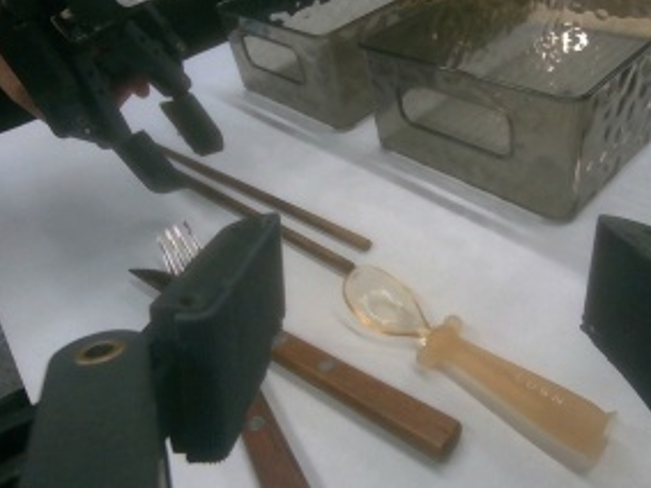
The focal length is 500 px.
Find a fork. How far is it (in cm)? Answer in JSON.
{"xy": [263, 438], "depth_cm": 19.1}
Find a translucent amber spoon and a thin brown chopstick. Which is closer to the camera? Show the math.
Translucent amber spoon: at (555, 417), depth ≈ 18.1 cm
Thin brown chopstick: at (320, 224), depth ≈ 29.8 cm
Depths: 18.1 < 29.8
Closer to the camera: translucent amber spoon
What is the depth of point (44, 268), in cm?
30.8
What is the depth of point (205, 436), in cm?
6.8
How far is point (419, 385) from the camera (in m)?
0.212
